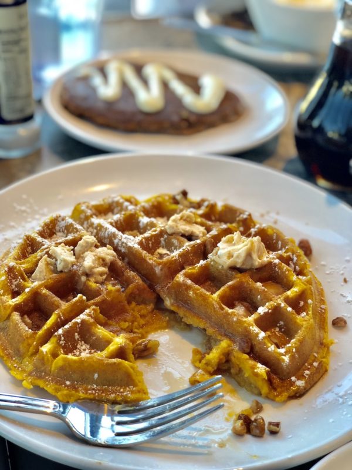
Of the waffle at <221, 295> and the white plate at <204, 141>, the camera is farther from the white plate.
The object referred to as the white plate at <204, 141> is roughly 192 millimeters long.
